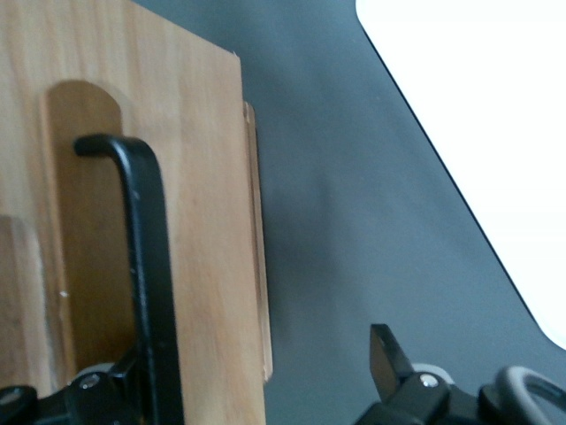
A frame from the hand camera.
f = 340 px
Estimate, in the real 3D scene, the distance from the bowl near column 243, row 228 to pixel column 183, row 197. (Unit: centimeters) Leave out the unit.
Not in frame.
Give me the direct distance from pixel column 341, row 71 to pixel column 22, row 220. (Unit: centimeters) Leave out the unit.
30.9
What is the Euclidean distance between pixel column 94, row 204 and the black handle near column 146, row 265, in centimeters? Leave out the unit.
4.4
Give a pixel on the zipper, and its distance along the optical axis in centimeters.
Not in frame.
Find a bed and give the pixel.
Not in this picture.
